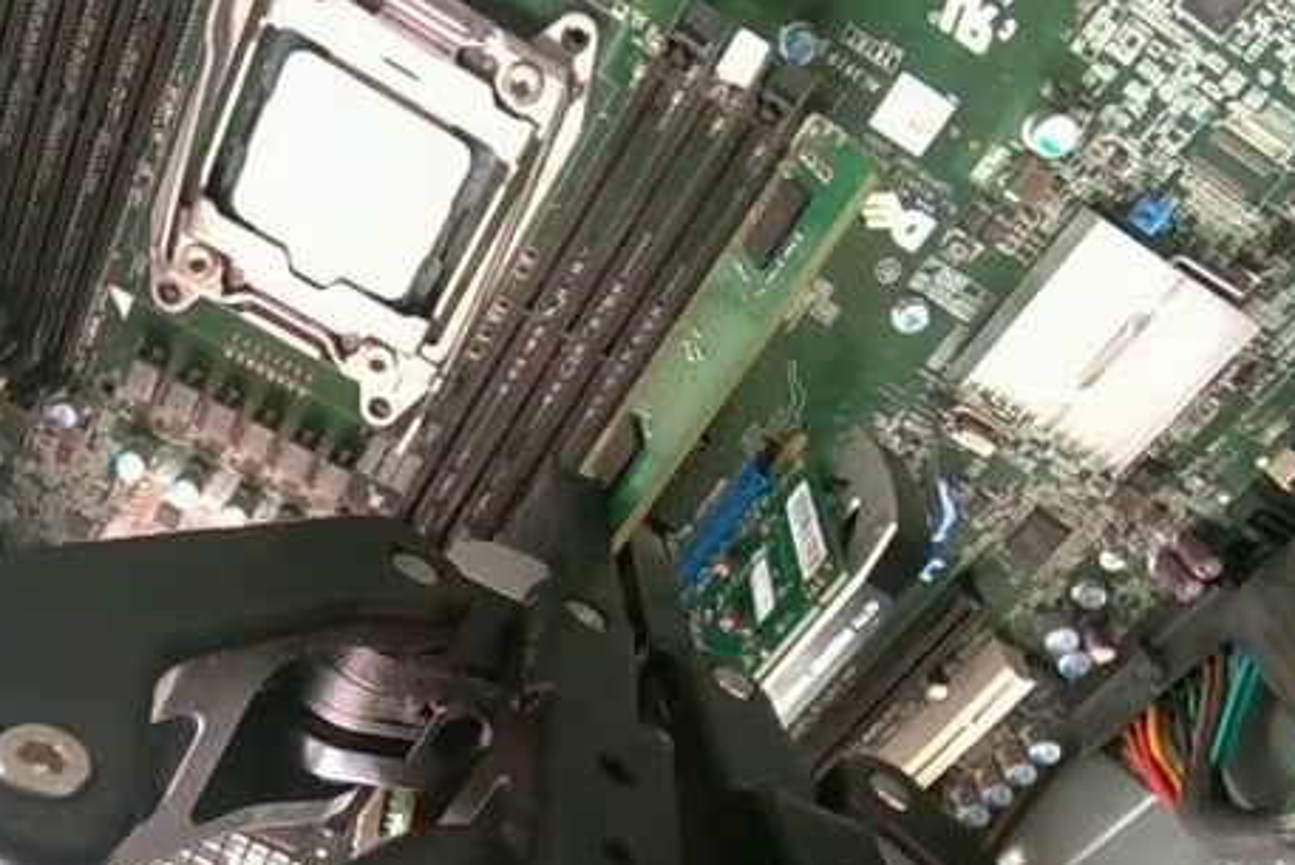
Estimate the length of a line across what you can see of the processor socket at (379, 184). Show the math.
Actual span ≈ 7.6 cm
Edges: (186, 120), (522, 232)
Span in pixels = sqrt((522 - 186)^2 + (232 - 120)^2) = 354 px
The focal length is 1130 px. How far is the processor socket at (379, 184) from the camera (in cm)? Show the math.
Depth = focal length * actual span / span in pixels = 1130 * 7.6 / 354 = 24.3 cm
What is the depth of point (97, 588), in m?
0.09
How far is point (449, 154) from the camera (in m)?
0.23
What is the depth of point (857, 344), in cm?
25.3
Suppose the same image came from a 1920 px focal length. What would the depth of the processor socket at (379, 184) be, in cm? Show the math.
Depth = focal length * actual span / span in pixels = 1920 * 7.6 / 354 = 41.2 cm
